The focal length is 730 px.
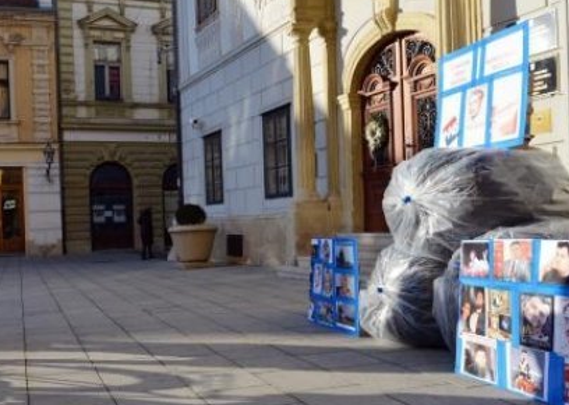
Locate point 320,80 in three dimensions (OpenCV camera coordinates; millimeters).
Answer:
(538, -1897, 11358)

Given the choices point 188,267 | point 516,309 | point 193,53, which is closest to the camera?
point 516,309

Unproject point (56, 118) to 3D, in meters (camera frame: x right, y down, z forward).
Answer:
(-7.50, -2.78, 23.35)

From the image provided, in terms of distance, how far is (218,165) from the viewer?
1586cm

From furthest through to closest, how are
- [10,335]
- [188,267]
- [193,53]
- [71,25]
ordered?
1. [71,25]
2. [193,53]
3. [188,267]
4. [10,335]

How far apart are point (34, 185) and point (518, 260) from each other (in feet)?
69.6

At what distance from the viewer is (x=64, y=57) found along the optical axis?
2370 cm

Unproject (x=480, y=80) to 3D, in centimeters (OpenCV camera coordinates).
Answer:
(187, -118, 721)

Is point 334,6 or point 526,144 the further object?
point 334,6

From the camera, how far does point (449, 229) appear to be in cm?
515

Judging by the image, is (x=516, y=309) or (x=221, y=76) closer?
(x=516, y=309)

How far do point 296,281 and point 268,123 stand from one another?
3968 millimetres

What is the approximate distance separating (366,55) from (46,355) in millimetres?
6654

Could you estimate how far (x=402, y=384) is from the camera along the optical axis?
4.15m

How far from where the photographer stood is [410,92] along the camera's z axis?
31.4ft

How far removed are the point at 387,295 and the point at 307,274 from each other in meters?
4.70

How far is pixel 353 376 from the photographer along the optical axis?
436 cm

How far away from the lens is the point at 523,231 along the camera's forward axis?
4387 millimetres

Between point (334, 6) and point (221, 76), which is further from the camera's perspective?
point (221, 76)

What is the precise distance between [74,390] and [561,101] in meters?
5.15

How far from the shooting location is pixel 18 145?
22.8m

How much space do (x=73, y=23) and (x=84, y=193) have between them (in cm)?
577

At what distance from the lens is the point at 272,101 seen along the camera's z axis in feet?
42.0
